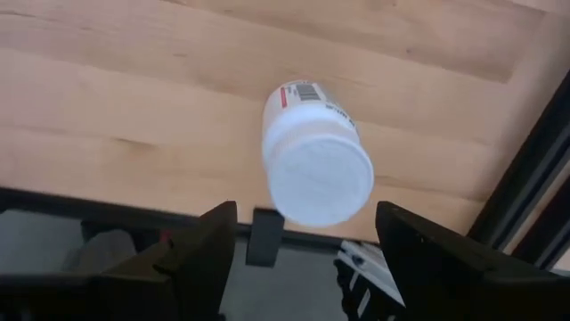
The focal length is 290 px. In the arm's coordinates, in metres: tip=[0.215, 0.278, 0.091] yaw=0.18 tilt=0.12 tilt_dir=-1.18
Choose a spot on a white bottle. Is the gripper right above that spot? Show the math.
White bottle: at (317, 163)
Where the gripper would land: (310, 204)
Gap right in the picture ≈ 0.002 m
Gap up in the picture ≈ 0.017 m
Picture right, in the arm's axes = (cos(yaw), sin(yaw)) = (cos(0.18), sin(0.18)) = (0.984, 0.179)
Picture up, in the arm's axes = (-sin(yaw), cos(yaw)) = (-0.179, 0.984)
Move = gap right × picture right + gap up × picture up = 0.002 × (0.984, 0.179) + 0.017 × (-0.179, 0.984) = (-0.001, 0.017) m
Goal = tip + move = (0.215, 0.278) + (-0.001, 0.017) = (0.214, 0.295) m
Length of the move = √((-0.001)² + 0.017²) = 0.017 m
Lined up (within 0.02 m)? 0.017 < 0.02, so yes
